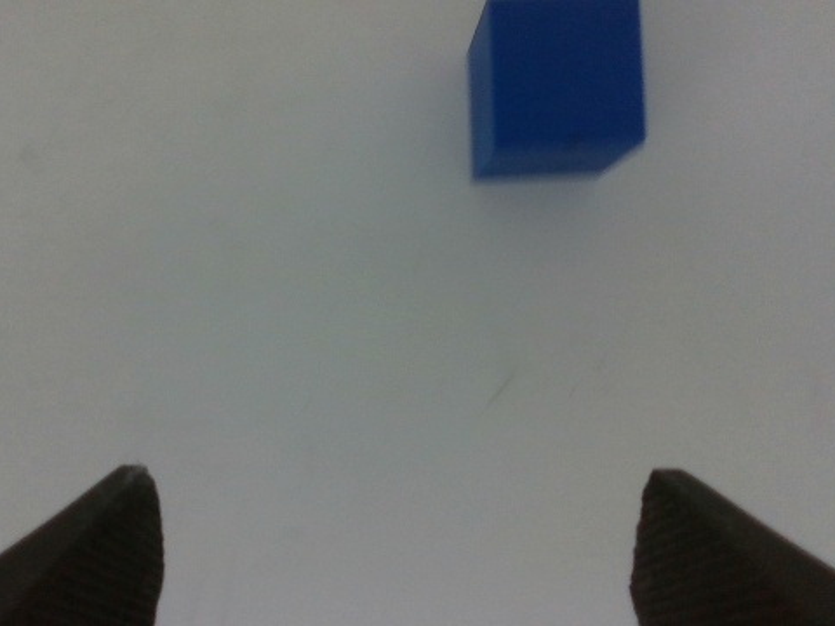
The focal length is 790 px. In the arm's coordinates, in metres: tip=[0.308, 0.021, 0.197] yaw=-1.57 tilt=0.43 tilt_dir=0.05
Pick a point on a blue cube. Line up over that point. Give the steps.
Blue cube: pixel (554, 59)
Spot straight below the gripper: (387, 430)
Gap right in the picture ≈ 0.053 m
Gap up in the picture ≈ 0.126 m
Picture right, in the arm's axes = (cos(yaw), sin(yaw)) = (cos(-1.57), sin(-1.57)) = (0.001, -1.000)
Picture up, in the arm's axes = (-sin(yaw), cos(yaw)) = (1.000, 0.001)
Move = gap right * picture right + gap up * picture up = 0.053 * (0.001, -1.000) + 0.126 * (1.000, 0.001) = (0.126, -0.053) m
Target = tip + move = (0.308, 0.021) + (0.126, -0.053) = (0.434, -0.032) m
Length of the move = sqrt(0.126^2 + (-0.053)^2) = 0.137 m
Already lined up (within 0.02 m)? 0.137 >= 0.02, so no
